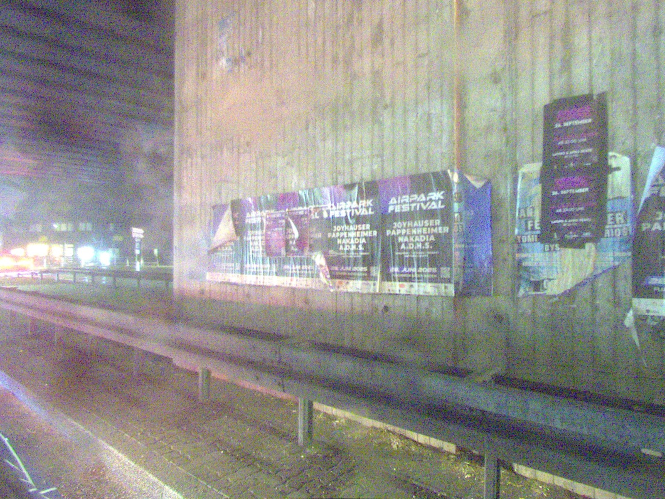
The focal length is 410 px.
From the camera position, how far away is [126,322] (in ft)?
27.5

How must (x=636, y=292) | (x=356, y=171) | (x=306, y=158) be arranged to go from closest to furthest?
(x=636, y=292), (x=356, y=171), (x=306, y=158)

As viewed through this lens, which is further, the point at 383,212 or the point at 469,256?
the point at 383,212

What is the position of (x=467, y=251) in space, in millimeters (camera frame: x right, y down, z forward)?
(894, 12, 2714)

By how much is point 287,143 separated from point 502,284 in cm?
223

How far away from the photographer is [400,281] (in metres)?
2.97

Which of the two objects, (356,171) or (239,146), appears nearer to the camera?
(356,171)

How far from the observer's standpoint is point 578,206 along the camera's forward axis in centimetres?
224

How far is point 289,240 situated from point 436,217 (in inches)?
56.3

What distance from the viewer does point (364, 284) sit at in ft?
10.4

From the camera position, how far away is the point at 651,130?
2060mm

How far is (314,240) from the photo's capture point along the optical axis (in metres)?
3.56

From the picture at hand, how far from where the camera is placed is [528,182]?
8.05 feet

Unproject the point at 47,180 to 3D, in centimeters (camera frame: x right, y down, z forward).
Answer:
(-1327, -314, 1968)

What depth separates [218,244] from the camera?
442 centimetres

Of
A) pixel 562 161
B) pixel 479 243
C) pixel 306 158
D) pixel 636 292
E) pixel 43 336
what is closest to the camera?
pixel 636 292

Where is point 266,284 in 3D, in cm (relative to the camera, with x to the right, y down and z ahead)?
(-62, 32, 394)

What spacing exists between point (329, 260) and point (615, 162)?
2.05m

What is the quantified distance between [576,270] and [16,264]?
3650cm

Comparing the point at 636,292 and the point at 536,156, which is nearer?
the point at 636,292

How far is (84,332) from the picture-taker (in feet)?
24.7

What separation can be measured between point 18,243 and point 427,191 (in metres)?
73.9

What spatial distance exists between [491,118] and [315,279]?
1810mm
